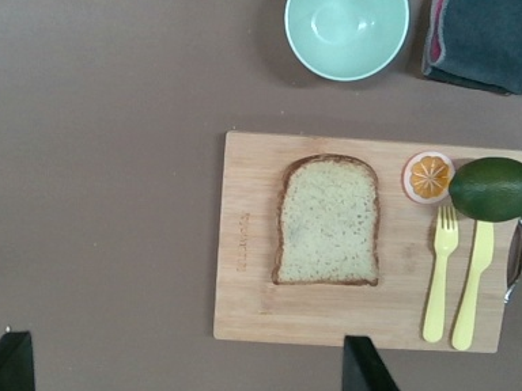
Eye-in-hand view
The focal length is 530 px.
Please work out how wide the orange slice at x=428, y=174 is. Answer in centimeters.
Around 5.3 centimeters.
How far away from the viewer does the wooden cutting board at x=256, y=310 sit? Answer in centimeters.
Around 59.7 centimeters.
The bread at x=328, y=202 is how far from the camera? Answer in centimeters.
Around 57.6 centimeters.
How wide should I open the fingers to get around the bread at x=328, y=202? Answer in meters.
Around 0.111 meters.
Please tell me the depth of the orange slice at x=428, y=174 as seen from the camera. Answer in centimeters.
Around 56.6 centimeters.
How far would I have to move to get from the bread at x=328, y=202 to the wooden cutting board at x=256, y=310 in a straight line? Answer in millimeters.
Around 148 millimeters.
